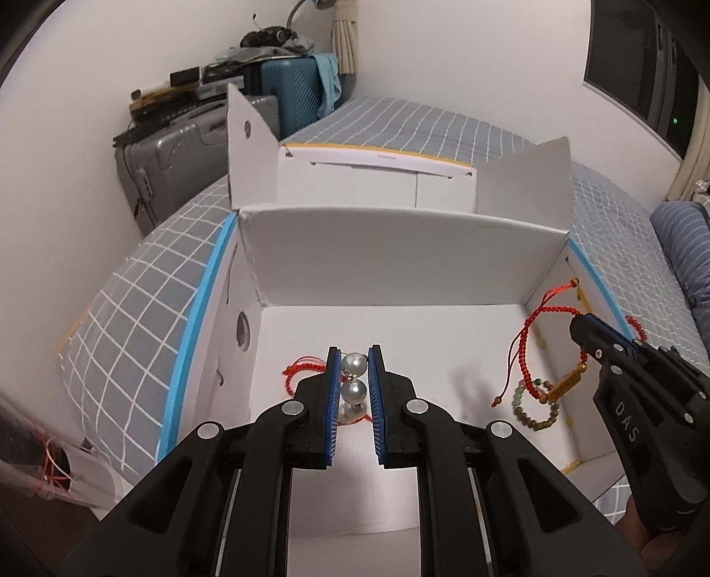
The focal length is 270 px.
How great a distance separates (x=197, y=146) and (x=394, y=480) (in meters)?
0.666

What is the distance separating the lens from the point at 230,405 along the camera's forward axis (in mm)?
169

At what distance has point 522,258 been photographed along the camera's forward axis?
247 millimetres

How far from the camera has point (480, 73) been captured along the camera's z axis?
2.406 ft

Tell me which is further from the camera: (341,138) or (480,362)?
(341,138)

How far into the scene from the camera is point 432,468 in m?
0.052

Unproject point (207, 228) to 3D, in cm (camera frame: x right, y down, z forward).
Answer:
(-21.1, -9.1, 34.9)

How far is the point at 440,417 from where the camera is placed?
0.229ft

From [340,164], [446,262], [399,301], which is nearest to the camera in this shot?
[446,262]

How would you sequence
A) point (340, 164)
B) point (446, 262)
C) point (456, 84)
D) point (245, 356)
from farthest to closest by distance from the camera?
1. point (456, 84)
2. point (340, 164)
3. point (446, 262)
4. point (245, 356)

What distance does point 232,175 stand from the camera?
0.183 metres

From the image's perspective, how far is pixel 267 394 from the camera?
0.218 metres

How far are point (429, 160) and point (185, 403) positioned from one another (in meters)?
0.459

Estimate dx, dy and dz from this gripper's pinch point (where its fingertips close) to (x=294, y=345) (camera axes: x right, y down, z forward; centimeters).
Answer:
(-5.5, 1.6, 12.2)

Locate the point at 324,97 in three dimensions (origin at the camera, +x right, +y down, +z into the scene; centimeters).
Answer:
(-10.1, -68.5, 78.7)

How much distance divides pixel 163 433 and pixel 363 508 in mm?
160

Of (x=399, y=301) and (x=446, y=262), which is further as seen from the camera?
(x=399, y=301)

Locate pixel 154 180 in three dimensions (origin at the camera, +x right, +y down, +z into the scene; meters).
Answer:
(-0.422, -0.235, 0.433)

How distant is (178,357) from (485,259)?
0.262m

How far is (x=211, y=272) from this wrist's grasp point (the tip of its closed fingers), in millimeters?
99

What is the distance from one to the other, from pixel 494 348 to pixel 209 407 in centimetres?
27.0

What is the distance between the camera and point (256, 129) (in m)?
0.242

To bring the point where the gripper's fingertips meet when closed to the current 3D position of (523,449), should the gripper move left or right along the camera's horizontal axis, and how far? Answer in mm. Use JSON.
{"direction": "right", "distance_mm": 45}

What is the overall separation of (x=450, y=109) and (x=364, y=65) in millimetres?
417

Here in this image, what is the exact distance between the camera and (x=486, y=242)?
0.230 metres

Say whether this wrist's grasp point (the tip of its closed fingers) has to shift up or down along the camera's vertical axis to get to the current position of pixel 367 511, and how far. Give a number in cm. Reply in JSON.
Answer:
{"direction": "down", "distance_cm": 13.7}

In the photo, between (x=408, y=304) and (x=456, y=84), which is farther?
(x=456, y=84)
